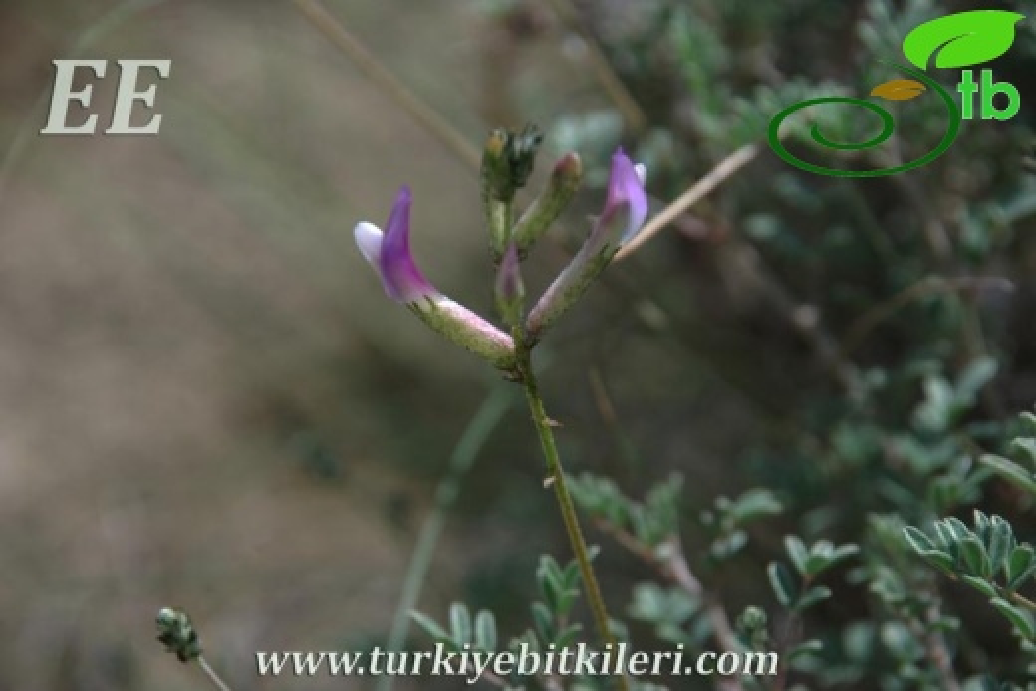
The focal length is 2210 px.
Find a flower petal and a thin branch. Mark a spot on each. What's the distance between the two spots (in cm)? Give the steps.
Flower petal: pixel (401, 255), depth ≈ 23.2 cm
Thin branch: pixel (692, 196), depth ≈ 29.8 cm
Gap across the image ≈ 3.7 cm
Depth gap = 29.8 - 23.2 = 6.6 cm
Total distance = √(gap across the image² + depth gap²) = √(3.7² + 6.6²) = 7.6 cm
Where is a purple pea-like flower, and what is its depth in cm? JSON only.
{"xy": [596, 243], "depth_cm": 23.5}
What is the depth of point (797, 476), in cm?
31.4
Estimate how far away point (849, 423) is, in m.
0.320
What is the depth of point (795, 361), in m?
0.372
